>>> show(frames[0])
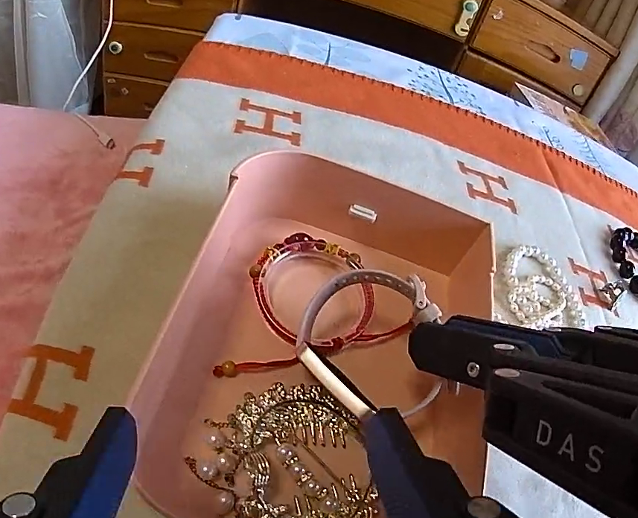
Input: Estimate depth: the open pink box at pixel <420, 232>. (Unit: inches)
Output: 9.7 in
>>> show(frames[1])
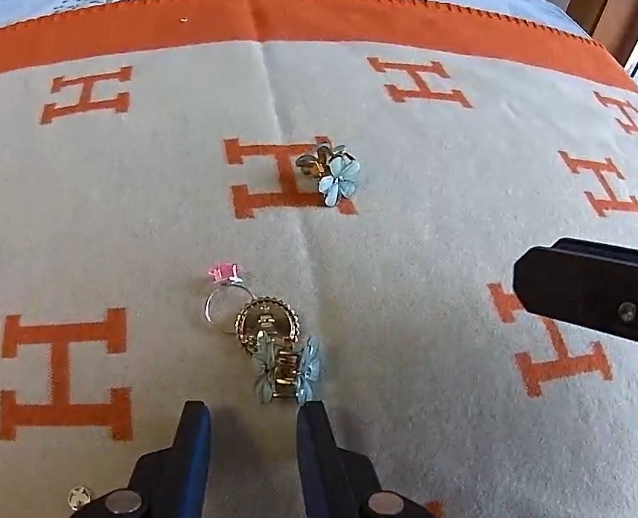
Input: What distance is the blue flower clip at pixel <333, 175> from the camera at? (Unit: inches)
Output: 6.7 in
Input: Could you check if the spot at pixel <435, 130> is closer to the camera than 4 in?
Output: no
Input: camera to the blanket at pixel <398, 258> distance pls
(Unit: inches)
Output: 6.5 in
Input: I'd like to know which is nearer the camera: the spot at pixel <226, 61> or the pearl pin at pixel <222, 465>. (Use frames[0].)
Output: the pearl pin at pixel <222, 465>
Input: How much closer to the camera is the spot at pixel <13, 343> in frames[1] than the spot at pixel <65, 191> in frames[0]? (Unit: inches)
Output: 10.4 in
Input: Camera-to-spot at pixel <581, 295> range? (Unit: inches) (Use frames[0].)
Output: 11.8 in
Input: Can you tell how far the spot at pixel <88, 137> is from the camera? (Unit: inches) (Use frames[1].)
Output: 7.2 in
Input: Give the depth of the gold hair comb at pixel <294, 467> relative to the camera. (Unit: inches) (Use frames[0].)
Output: 6.7 in
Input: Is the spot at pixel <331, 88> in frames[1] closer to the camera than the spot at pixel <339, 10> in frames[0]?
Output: yes
